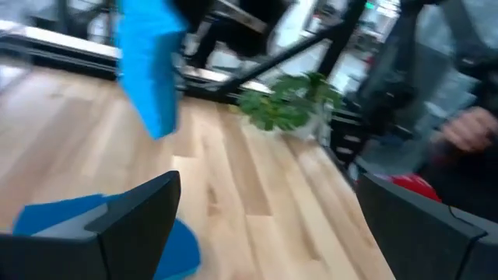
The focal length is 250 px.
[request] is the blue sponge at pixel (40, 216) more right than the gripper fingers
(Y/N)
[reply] N.
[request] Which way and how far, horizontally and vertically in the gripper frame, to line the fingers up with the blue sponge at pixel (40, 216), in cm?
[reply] You'd move 19.7 cm left and 8.2 cm down.
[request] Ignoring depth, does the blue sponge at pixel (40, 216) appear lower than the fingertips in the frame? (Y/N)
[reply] Y.
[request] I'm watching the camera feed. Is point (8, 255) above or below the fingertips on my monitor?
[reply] Point (8, 255) appears below the fingertips in the image.
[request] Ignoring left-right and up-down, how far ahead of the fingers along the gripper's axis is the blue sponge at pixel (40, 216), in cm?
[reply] Around 8.9 cm forward.
